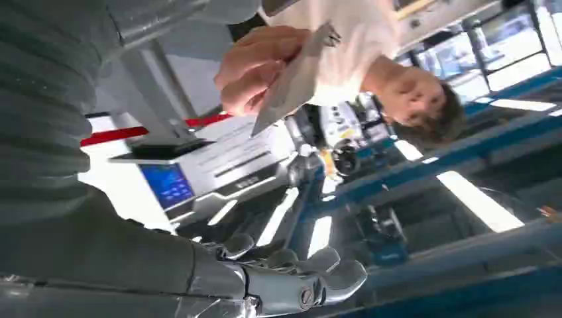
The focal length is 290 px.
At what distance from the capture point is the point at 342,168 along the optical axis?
1802 millimetres

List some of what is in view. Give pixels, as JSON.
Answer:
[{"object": "card", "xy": [292, 82]}]
